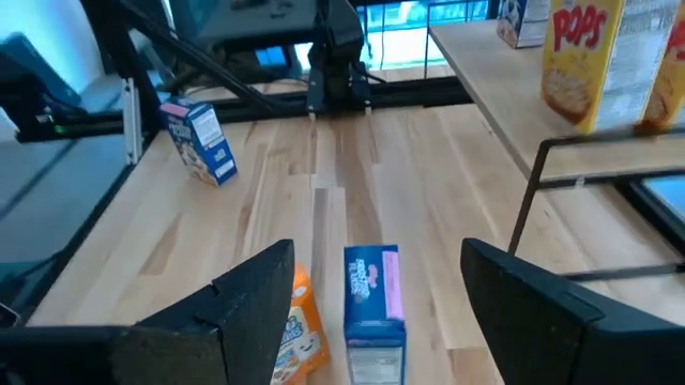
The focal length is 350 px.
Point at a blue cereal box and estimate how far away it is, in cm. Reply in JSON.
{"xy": [375, 311], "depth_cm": 22.5}
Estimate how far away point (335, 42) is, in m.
0.570
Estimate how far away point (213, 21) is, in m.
1.014
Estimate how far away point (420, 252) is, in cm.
41.6
